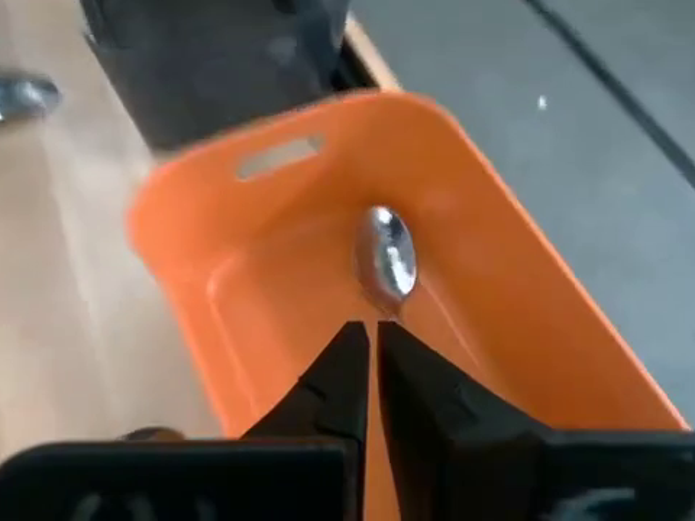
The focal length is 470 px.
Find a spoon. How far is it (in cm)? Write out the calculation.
Position in the image: (385, 255)
Edges: (356, 261), (414, 261)
Size in the image = 414 − 356 = 58 px
Physical size ≈ 3.0 cm
Distance from the camera = focal length × physical size ÷ size in the image = 470 × 3.0 ÷ 58 = 24.3 cm
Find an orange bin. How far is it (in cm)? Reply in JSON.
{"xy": [248, 210], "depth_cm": 23.0}
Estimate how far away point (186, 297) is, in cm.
20.8
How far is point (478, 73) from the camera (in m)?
1.523
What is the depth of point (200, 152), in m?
0.187
